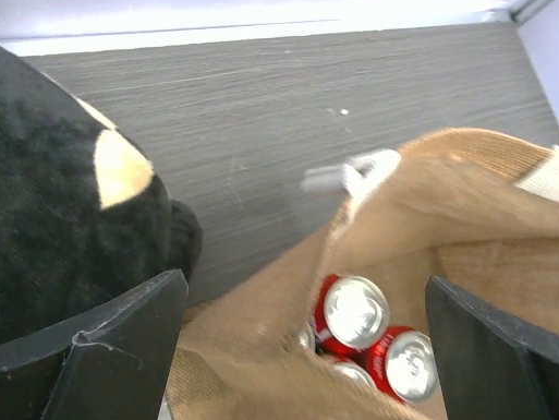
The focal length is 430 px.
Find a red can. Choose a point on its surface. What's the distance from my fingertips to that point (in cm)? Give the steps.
Where the fingertips would meet: pixel (304, 280), depth ≈ 14.9 cm
Red can: pixel (352, 316), depth ≈ 32.3 cm
Ahead = object depth − fingertip depth = 32.3 − 14.9 = 17.4 cm
Right of the fingertips ≈ 3.4 cm
Down from the fingertips ≈ 4.7 cm
Straight-line distance = √(ahead² + right² + down²) = √(17.4² + 3.4² + 4.7²) = 18.3 cm
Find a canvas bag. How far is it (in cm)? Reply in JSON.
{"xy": [520, 222], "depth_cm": 32.6}
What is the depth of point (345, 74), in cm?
52.5
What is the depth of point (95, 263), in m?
0.262
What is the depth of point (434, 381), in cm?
33.5
